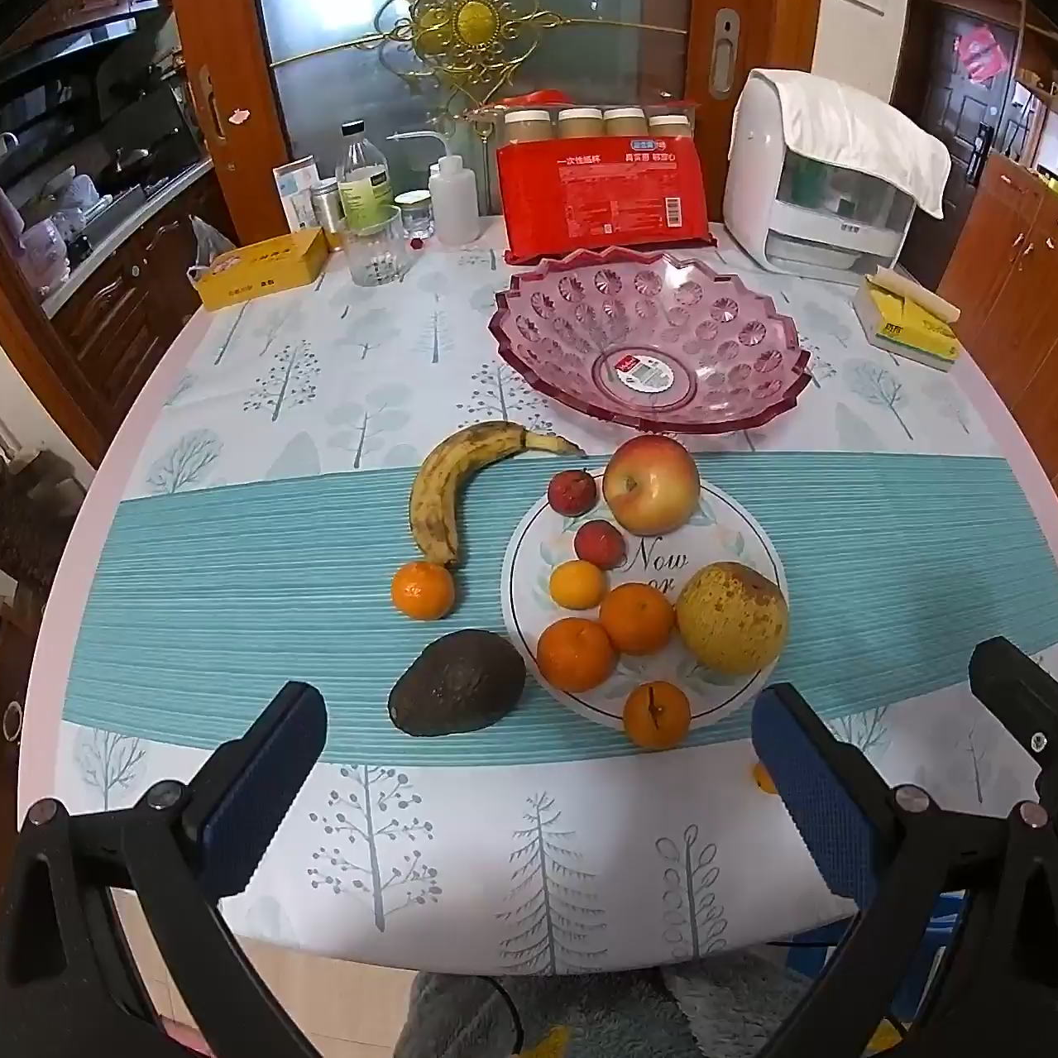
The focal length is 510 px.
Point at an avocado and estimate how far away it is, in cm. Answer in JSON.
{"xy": [464, 682], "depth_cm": 25.8}
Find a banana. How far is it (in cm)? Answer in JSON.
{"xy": [474, 447], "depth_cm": 37.1}
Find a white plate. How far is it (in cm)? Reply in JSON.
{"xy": [722, 529], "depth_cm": 36.2}
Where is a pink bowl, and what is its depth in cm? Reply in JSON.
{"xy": [648, 342], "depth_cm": 47.3}
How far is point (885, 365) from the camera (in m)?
0.48
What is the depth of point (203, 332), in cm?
53.7
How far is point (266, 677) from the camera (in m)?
0.31
